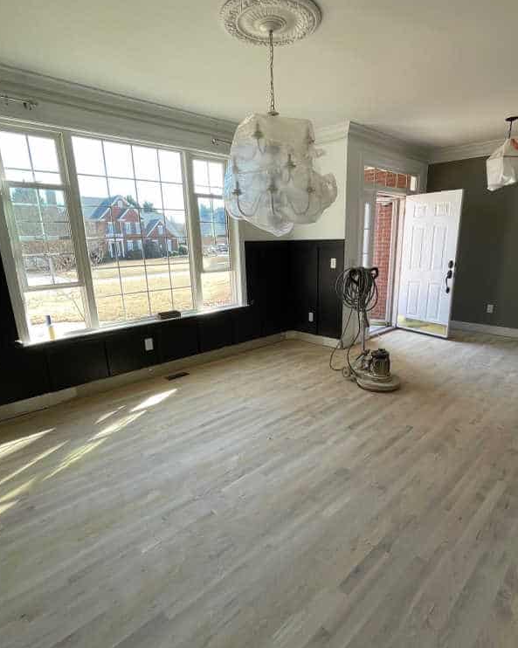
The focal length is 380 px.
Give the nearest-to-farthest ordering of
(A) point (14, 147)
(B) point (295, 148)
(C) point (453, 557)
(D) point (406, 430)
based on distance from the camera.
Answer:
1. (C) point (453, 557)
2. (B) point (295, 148)
3. (D) point (406, 430)
4. (A) point (14, 147)

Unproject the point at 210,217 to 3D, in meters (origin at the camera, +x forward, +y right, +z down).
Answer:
(4.73, -0.57, -1.27)

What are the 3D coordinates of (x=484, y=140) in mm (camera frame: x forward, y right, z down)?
(5296, 3190, -2570)

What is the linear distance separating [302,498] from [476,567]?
93cm

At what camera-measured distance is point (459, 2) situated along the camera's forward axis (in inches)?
87.5

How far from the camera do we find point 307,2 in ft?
7.31

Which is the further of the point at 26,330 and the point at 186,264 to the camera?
the point at 186,264

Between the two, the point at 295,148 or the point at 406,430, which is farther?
the point at 406,430

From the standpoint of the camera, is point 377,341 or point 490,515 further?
point 377,341

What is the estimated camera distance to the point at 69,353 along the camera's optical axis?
3670 mm

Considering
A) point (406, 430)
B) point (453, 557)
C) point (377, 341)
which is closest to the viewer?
point (453, 557)

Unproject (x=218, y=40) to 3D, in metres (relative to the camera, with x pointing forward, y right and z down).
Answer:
(2.69, -0.26, -1.90)

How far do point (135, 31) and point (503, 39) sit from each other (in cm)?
246

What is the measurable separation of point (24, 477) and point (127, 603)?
53.9 inches

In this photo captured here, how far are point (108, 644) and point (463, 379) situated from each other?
3717mm

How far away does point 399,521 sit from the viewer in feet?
6.38

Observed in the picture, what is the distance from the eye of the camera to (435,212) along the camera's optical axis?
5331mm

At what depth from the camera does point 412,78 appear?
3.24 meters

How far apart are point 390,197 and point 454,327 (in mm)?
2313

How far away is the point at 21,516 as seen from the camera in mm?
2165

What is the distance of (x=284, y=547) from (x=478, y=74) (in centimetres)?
384

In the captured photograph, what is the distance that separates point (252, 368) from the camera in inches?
177

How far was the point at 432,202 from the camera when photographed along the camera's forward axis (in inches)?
211
